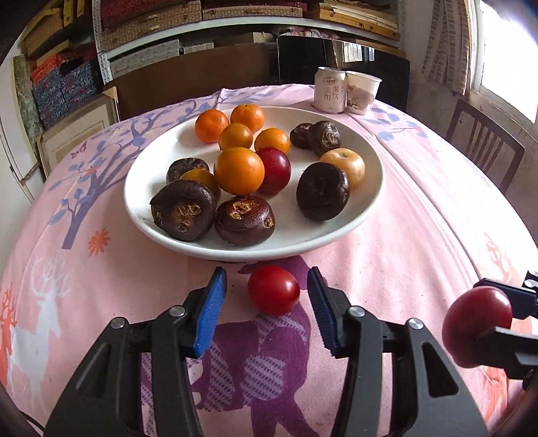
Which side of the frame, right or left, would you cut away to lose the small red tomato at column 273, row 288 while keeping the paper cup? Answer: left
Would the paper cup mostly fit inside a crop of the image's right half? Answer: yes
